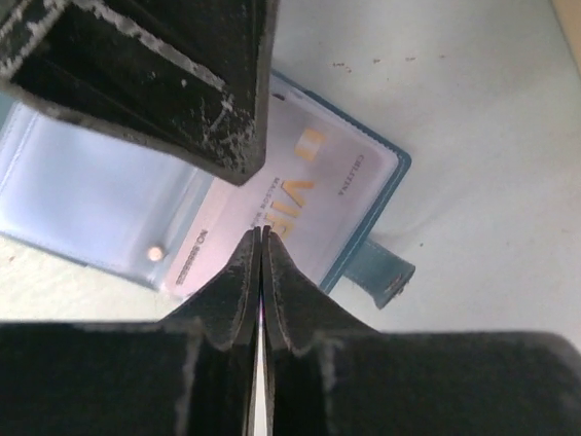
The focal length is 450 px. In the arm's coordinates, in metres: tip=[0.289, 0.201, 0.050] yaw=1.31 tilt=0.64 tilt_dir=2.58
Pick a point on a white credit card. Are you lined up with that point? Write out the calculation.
White credit card: at (311, 194)
Going straight down, the gripper lands at: (247, 216)
Offset right in the image ≈ 0.026 m
Offset up in the image ≈ 0.008 m
Image right, in the arm's axes = (cos(yaw), sin(yaw)) = (cos(1.31), sin(1.31)) = (0.258, 0.966)
Image up, in the arm's axes = (-sin(yaw), cos(yaw)) = (-0.966, 0.258)
Move = offset right · image right + offset up · image up = 0.026 · (0.258, 0.966) + 0.008 · (-0.966, 0.258) = (-0.001, 0.027) m
Target = tip + move = (0.289, 0.201) + (-0.001, 0.027) = (0.288, 0.228) m
Length of the move = √((-0.001)² + 0.027²) = 0.027 m
Lined up (within 0.02 m)? 0.027 ≥ 0.02, so no
